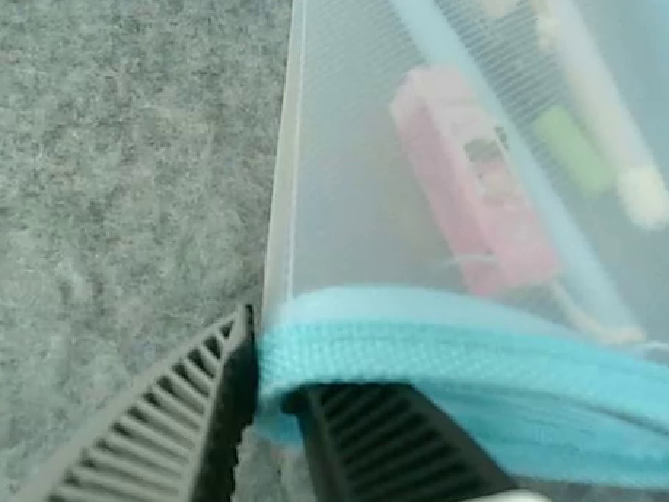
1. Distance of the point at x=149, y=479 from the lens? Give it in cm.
8.5
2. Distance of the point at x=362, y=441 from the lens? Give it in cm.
9.1
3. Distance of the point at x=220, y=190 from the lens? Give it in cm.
17.3
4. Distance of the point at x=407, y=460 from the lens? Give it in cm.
8.6
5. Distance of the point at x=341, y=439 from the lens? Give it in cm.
9.2
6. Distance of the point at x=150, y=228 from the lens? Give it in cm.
16.7
